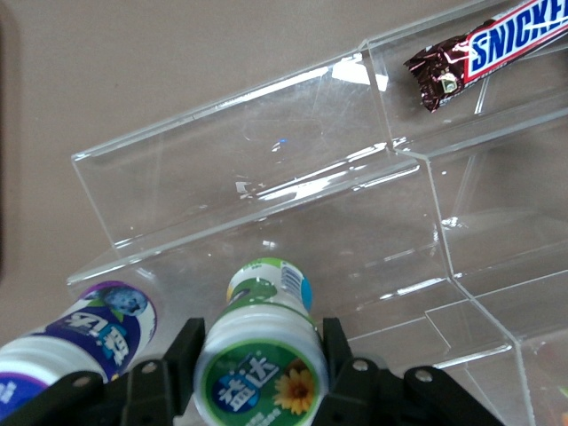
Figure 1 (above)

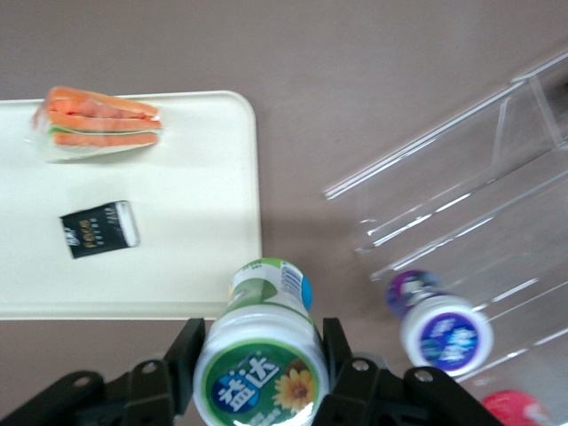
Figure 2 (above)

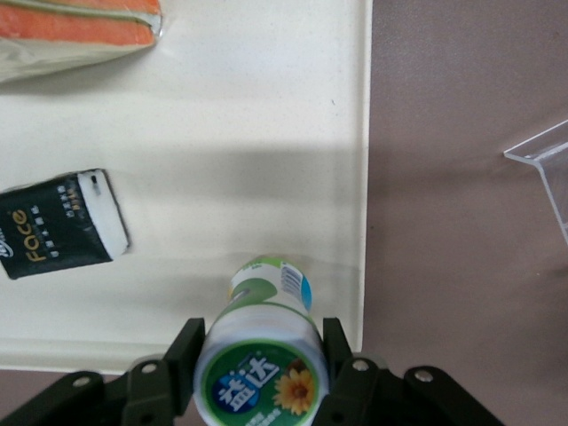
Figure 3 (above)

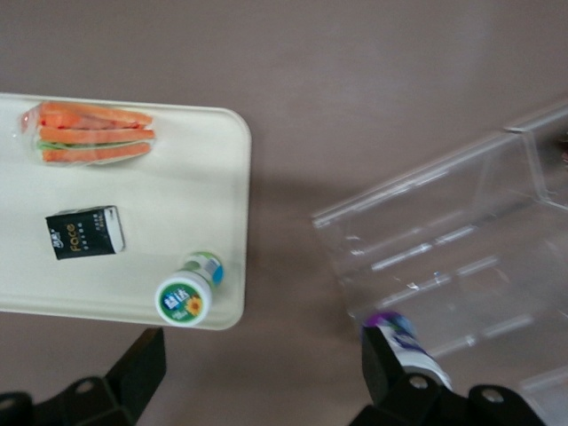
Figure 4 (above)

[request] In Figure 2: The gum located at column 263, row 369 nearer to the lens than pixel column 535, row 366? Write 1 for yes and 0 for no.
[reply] 1
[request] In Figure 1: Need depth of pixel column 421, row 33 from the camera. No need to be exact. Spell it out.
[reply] Twenty-six centimetres.
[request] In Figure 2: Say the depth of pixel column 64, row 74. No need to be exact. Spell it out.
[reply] Forty centimetres.
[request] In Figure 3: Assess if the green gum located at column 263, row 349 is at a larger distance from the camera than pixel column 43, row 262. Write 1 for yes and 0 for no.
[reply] 0
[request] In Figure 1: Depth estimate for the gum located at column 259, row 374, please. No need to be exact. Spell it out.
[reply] Thirteen centimetres.
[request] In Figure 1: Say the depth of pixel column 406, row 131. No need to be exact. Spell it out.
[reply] Twenty-eight centimetres.
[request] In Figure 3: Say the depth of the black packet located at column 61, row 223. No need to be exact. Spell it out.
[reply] Nineteen centimetres.
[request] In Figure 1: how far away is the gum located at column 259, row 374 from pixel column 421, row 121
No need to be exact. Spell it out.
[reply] Twenty-three centimetres.
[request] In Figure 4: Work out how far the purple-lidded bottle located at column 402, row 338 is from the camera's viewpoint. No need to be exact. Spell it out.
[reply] Twenty-eight centimetres.
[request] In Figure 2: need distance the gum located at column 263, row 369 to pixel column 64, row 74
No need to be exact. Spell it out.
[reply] Forty-three centimetres.
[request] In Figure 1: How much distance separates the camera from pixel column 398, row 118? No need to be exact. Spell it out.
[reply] Twenty-eight centimetres.
